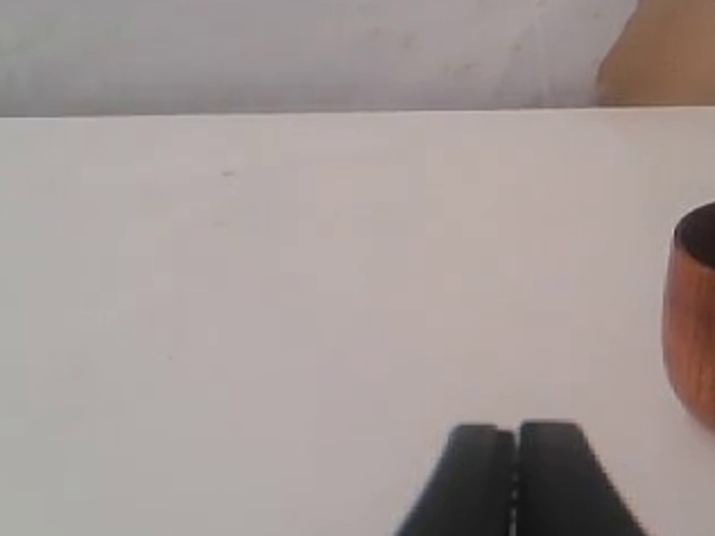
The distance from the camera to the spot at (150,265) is 58 cm.
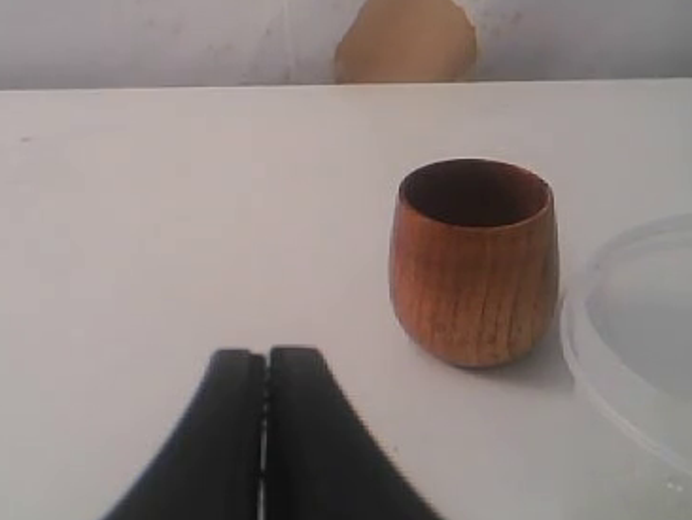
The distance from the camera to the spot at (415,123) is 64 cm.
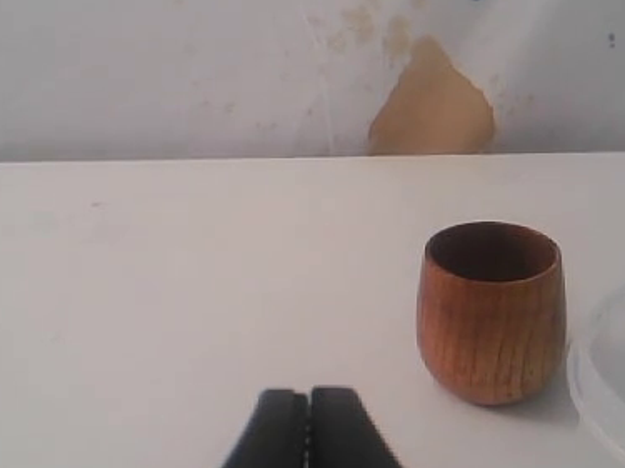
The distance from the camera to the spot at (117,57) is 69 cm.
